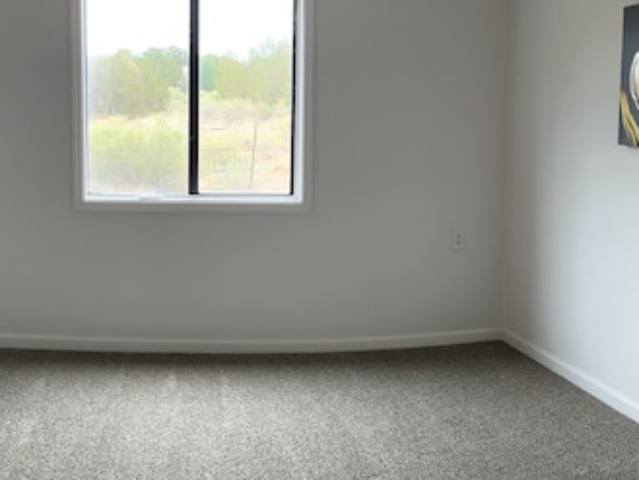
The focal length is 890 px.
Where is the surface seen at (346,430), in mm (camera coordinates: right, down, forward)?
(118, 818, 3851)

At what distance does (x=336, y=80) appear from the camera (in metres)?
4.88

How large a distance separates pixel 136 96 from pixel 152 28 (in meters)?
0.39

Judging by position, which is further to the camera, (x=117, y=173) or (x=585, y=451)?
(x=117, y=173)

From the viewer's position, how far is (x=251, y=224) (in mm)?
4970

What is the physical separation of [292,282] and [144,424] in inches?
54.0

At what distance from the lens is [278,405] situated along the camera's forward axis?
4.18 m

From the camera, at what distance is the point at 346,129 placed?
4925mm

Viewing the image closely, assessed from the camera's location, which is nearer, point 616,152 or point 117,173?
point 616,152

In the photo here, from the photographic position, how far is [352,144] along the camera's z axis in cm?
494

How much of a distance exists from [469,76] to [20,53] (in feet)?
8.11

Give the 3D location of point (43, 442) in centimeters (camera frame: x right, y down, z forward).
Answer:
(-113, 83, 370)

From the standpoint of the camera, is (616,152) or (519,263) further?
(519,263)

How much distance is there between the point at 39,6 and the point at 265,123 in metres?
1.36

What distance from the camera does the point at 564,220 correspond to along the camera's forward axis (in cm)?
456

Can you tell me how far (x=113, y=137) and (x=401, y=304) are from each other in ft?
6.15

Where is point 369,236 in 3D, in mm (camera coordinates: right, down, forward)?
(285, -23, 5011)

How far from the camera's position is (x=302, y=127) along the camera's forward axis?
492cm

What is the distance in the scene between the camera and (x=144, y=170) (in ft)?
16.5

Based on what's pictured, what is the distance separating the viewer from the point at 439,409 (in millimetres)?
4120

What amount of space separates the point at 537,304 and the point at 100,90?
269cm
